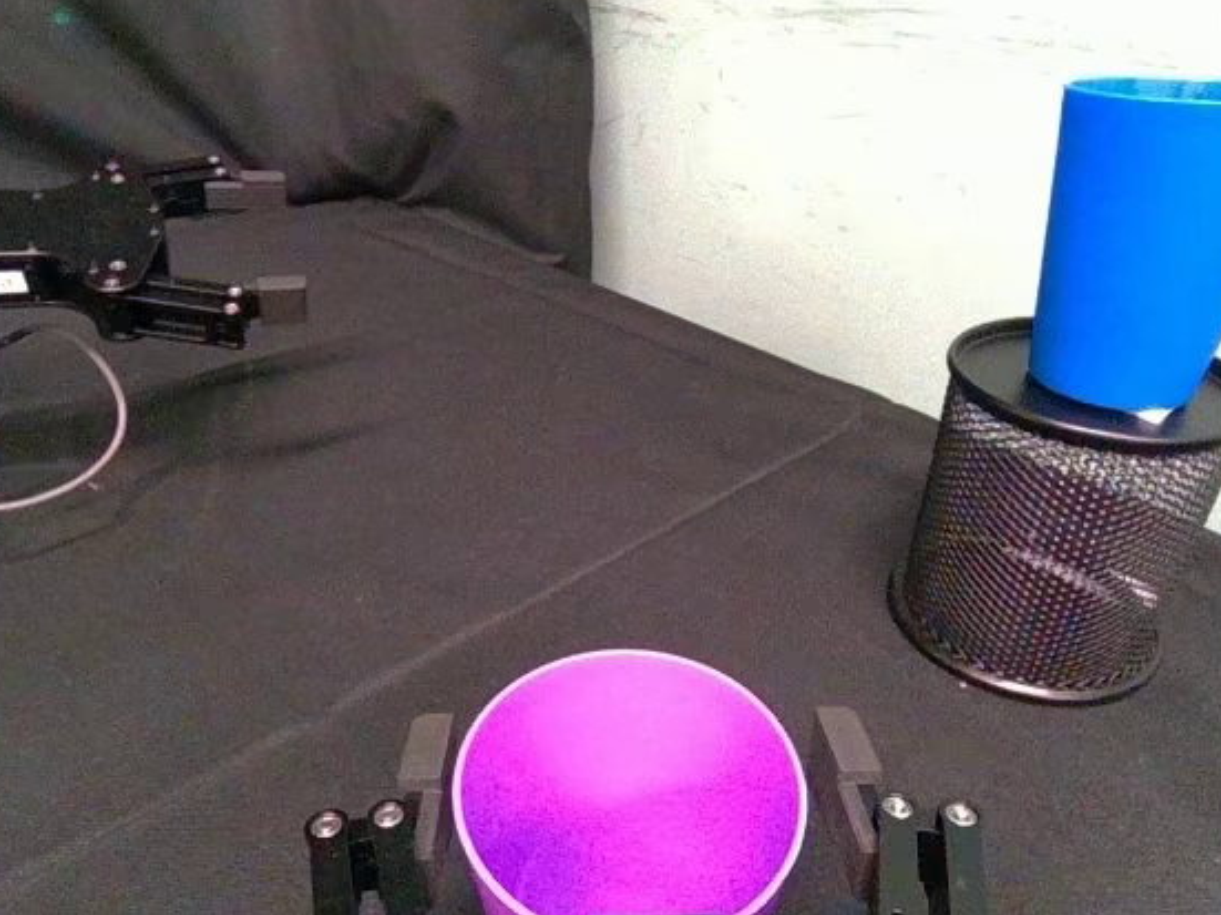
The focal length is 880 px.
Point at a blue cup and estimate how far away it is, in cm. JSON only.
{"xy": [1164, 207], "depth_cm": 21.0}
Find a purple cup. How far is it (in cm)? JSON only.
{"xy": [628, 787], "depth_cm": 17.2}
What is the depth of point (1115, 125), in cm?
20.9
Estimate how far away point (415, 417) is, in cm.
44.8
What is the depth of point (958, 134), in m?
0.65
